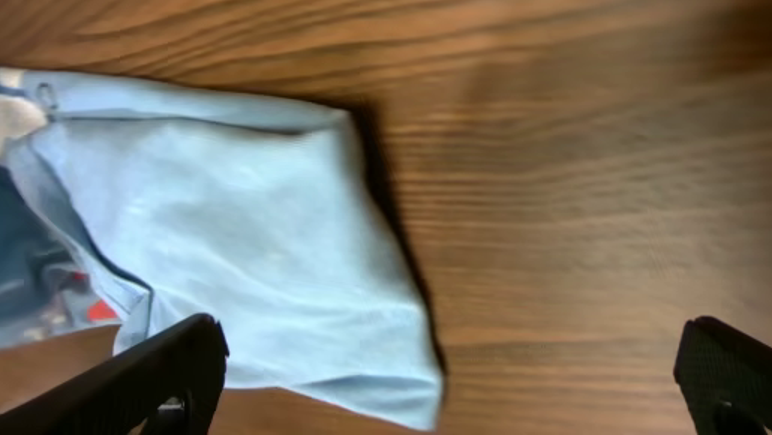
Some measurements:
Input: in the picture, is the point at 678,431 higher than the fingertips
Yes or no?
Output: no
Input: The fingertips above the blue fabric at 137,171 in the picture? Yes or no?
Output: no
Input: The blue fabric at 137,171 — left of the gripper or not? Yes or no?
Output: yes
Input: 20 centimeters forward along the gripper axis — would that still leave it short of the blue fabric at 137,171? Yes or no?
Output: no
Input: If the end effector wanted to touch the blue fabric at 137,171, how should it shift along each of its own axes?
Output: left: 14.5 centimeters; down: 2.5 centimeters; forward: 12.7 centimeters
